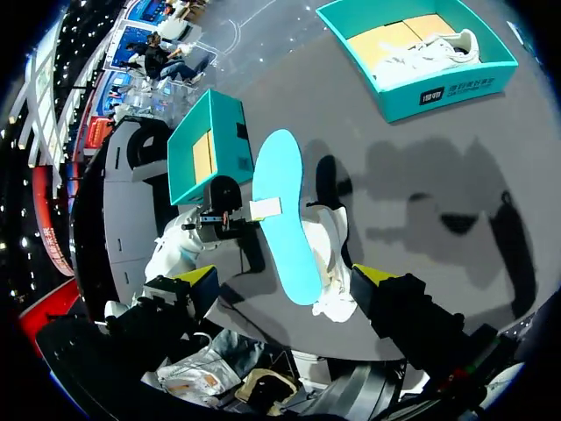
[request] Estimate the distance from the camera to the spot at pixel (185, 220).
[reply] roughly 33.1 cm
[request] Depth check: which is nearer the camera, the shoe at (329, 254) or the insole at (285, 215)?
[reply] the insole
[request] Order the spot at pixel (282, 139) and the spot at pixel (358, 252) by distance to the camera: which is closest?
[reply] the spot at pixel (282, 139)
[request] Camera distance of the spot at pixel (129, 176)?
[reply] roughly 189.4 cm
